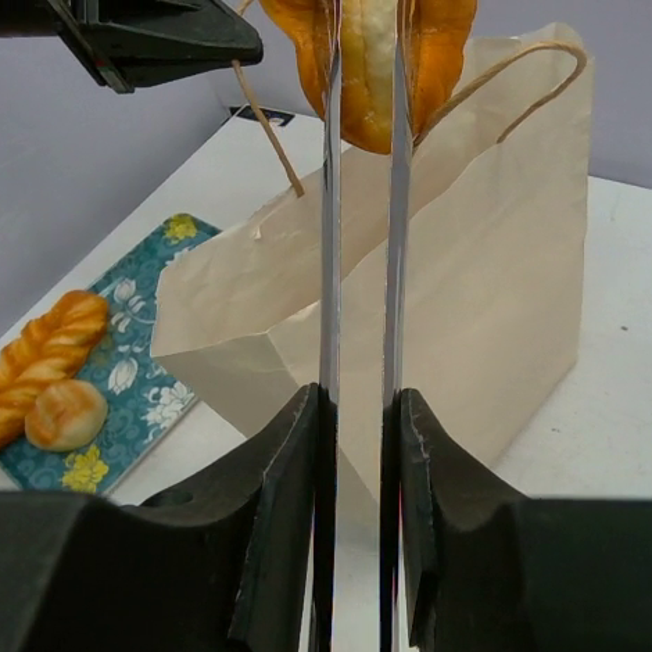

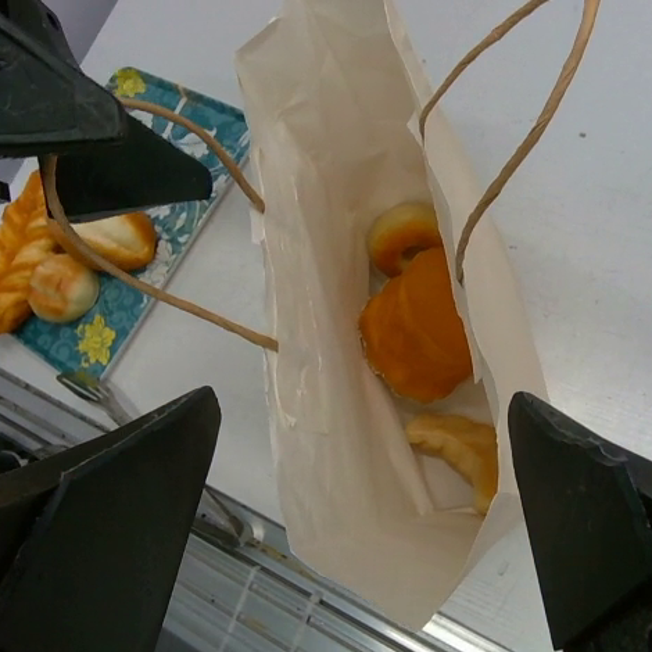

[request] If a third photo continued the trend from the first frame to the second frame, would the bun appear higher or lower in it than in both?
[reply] higher
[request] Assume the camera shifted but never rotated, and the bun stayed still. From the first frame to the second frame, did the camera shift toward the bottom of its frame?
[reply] yes
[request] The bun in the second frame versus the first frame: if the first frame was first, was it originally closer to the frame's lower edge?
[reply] yes
